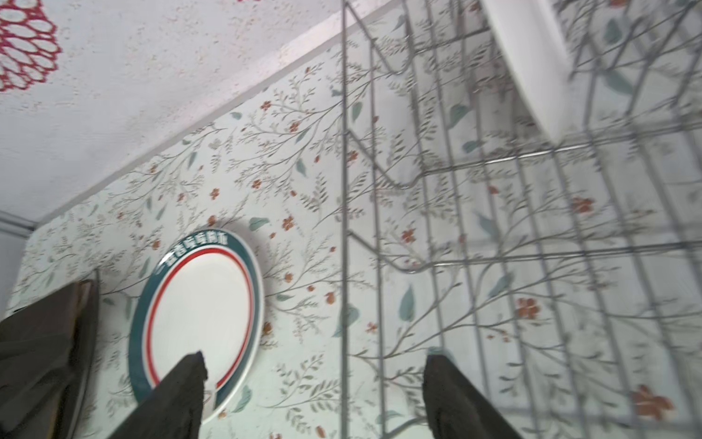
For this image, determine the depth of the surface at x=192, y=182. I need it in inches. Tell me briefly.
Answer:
18.1 inches.
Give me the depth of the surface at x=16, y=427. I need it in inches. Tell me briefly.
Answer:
It's roughly 10.8 inches from the lens.
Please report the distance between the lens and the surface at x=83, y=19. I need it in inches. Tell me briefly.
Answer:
It's 14.4 inches away.
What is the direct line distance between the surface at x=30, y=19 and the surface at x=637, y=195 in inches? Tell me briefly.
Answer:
Around 26.5 inches, point to point.
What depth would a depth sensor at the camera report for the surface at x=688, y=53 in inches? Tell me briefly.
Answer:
That's 11.0 inches.
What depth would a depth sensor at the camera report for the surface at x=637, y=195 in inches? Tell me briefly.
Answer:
Roughly 10.3 inches from the viewpoint.
